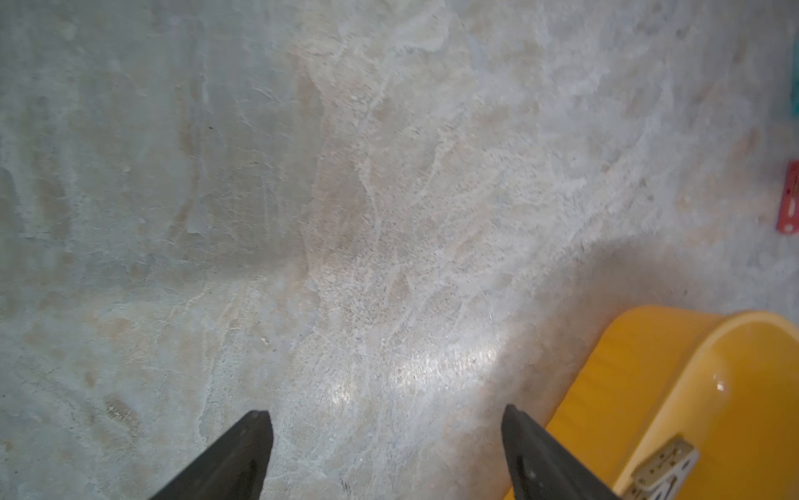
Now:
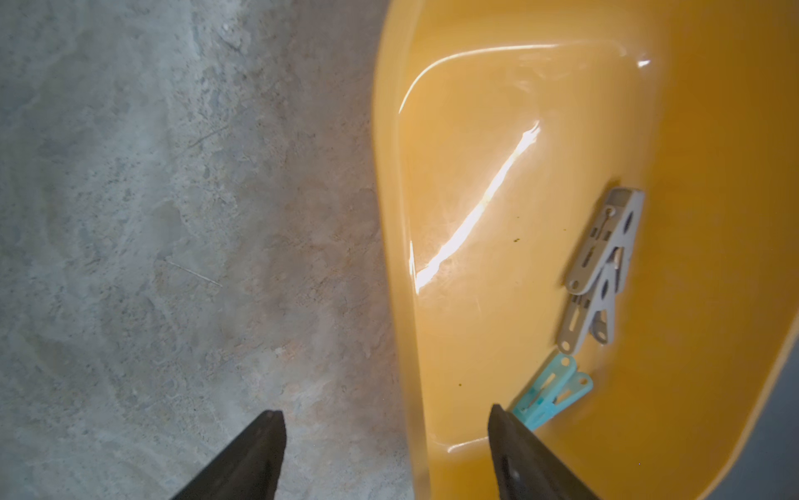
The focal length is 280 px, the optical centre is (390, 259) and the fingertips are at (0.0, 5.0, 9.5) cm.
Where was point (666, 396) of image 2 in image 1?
out of view
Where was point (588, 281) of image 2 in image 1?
[652, 485]
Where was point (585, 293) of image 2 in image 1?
[647, 491]
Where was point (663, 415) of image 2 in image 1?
out of view
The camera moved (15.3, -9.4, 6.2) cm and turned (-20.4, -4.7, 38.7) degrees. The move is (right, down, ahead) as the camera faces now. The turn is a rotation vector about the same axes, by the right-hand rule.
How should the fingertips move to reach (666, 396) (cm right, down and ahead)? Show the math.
Match in image 1: out of view, so can't triangulate
Estimated depth ~ 14.9 cm
Right of the camera ~ 14.8 cm
Down from the camera ~ 6.8 cm
Offset = (right, down, depth) - fingertips = (14.8, 6.8, 14.9) - (0.0, 5.0, 9.5) = (14.8, 1.8, 5.4) cm
Between the fingers? no
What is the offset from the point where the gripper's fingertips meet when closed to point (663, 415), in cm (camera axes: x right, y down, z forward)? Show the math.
Match in image 1: out of view, so can't triangulate
Estimated depth ~ 14.8 cm
Right of the camera ~ 14.6 cm
Down from the camera ~ 7.7 cm
Offset = (right, down, depth) - fingertips = (14.6, 7.7, 14.8) - (0.0, 5.0, 9.5) = (14.6, 2.7, 5.3) cm
Between the fingers? no
